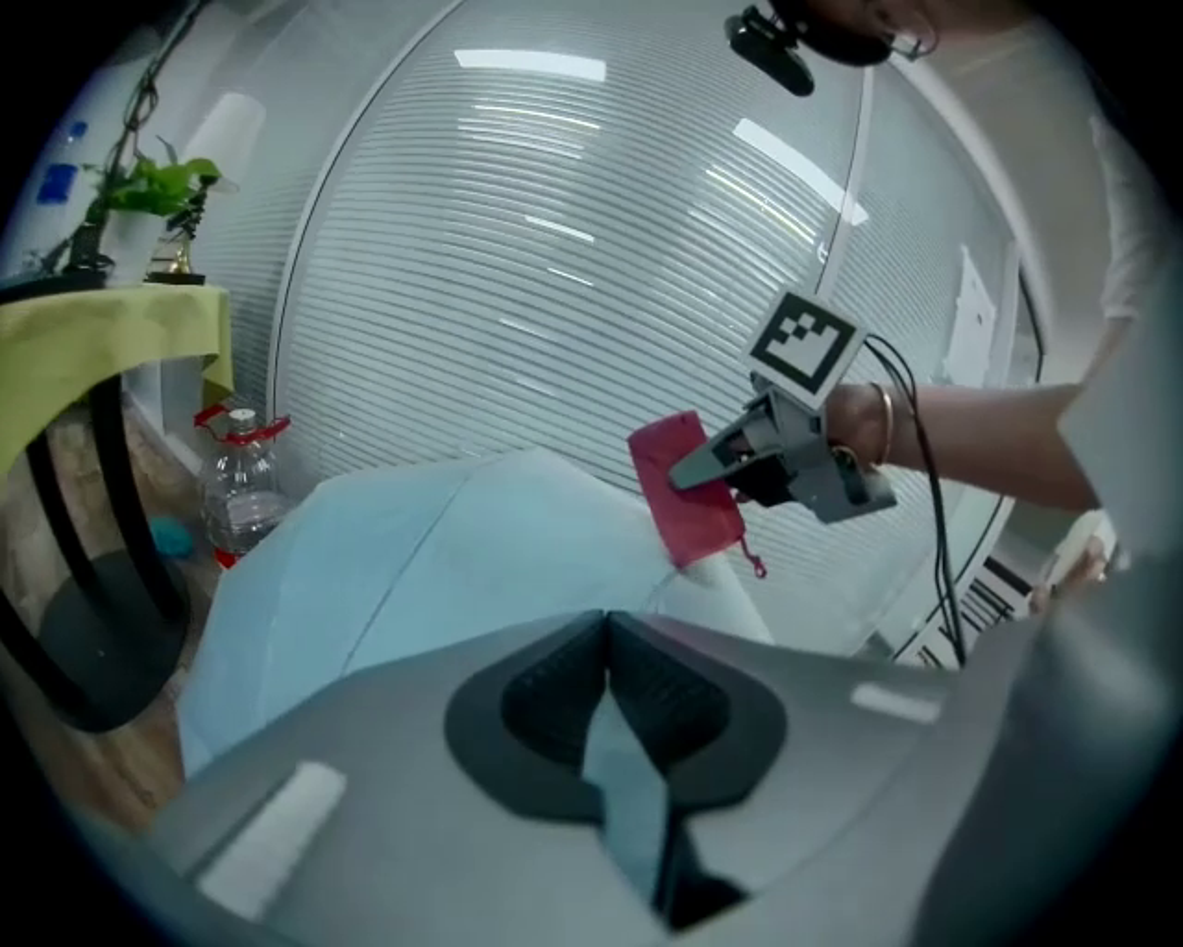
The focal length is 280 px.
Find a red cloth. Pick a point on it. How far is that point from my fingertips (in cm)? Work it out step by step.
Where the fingertips would meet: at (615, 600), depth ≈ 11.0 cm
Red cloth: at (699, 520), depth ≈ 24.5 cm
Ahead = object depth - fingertip depth = 24.5 - 11.0 = 13.5 cm
Right of the fingertips ≈ 8.7 cm
Down from the fingertips ≈ -0.9 cm
Straight-line distance = √(ahead² + right² + down²) = √(13.5² + 8.7² + (-0.9)²) = 16.1 cm
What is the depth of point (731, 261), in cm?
42.3
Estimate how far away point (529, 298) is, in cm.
45.2
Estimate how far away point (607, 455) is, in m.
0.555
